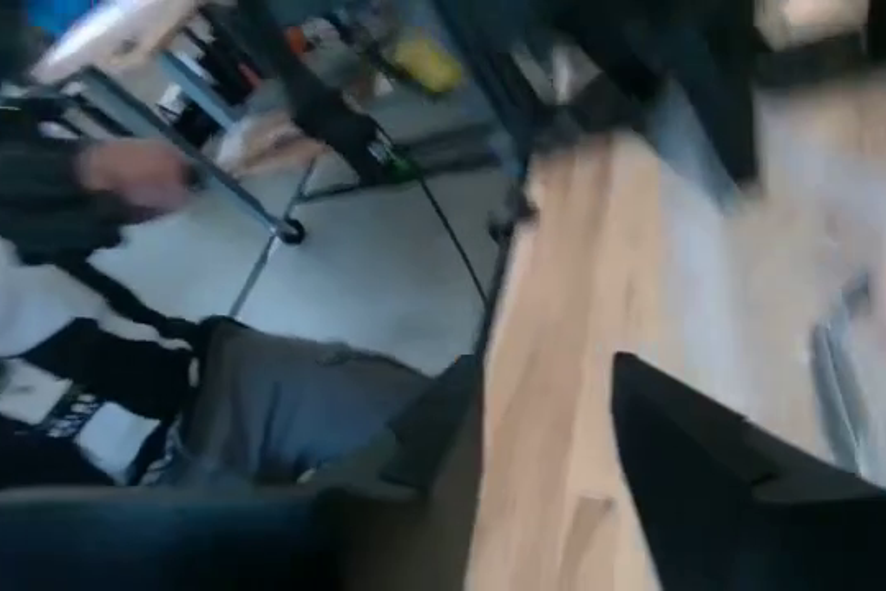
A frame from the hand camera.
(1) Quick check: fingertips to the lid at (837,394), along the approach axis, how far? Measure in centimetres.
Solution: 19.4 centimetres
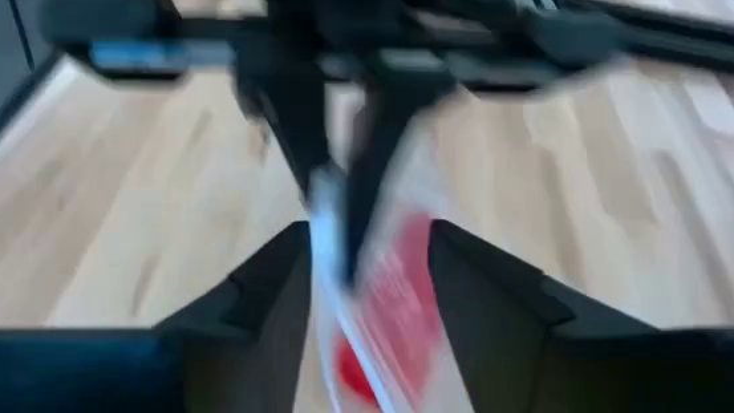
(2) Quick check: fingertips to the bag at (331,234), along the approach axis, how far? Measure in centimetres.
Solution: 3.2 centimetres
